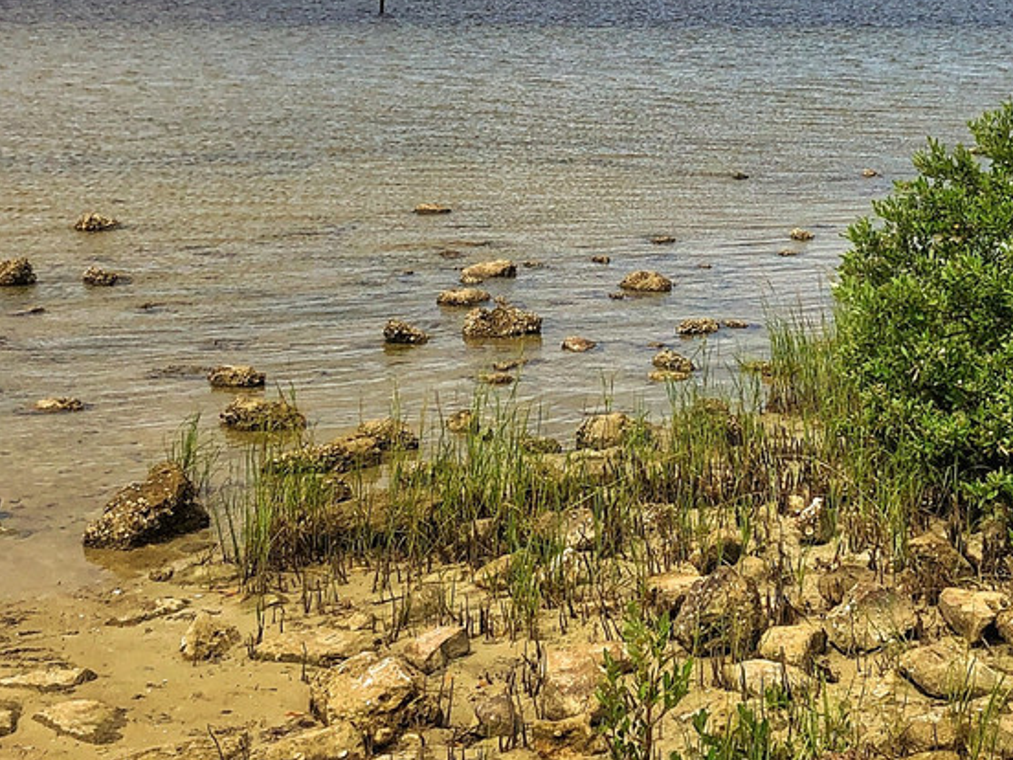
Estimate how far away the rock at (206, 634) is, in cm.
755.9
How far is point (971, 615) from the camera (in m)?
7.125
